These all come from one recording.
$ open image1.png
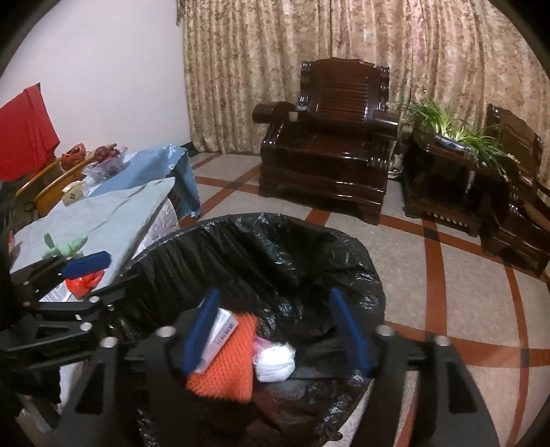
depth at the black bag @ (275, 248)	31.1 cm.
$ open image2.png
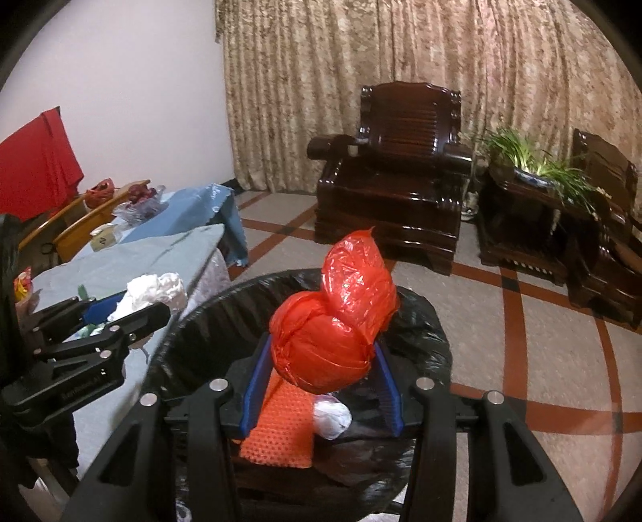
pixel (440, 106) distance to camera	118.3 cm.
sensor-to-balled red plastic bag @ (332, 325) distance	10.0 cm.
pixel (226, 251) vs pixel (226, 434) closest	Pixel (226, 434).
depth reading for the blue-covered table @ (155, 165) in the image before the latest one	82.3 cm.
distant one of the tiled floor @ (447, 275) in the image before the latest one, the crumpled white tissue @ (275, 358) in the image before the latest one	The tiled floor.
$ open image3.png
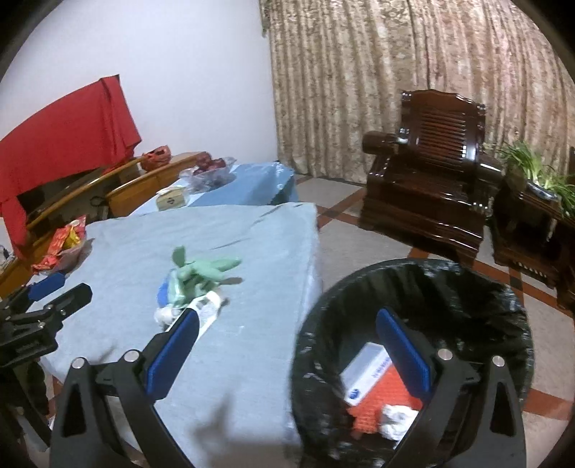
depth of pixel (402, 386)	24.3 cm.
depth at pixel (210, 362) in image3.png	25.1 cm.
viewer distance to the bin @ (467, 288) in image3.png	26.9 cm.
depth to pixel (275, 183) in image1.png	131.7 cm.
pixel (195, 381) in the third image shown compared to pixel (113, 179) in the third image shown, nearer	Pixel (195, 381) in the third image shown.
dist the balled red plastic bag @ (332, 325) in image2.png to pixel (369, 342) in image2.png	1.8 cm.
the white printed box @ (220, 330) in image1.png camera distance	25.7 cm.
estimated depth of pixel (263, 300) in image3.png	33.0 cm.
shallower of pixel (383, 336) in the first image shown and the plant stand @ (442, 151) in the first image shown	Pixel (383, 336) in the first image shown.
